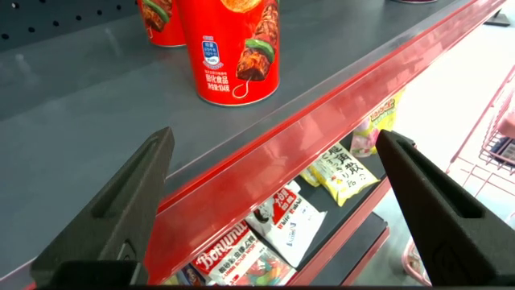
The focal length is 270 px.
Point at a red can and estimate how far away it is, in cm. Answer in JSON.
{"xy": [233, 44], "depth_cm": 16.3}
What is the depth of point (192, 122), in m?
0.18
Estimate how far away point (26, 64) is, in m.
0.27
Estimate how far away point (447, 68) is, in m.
1.91
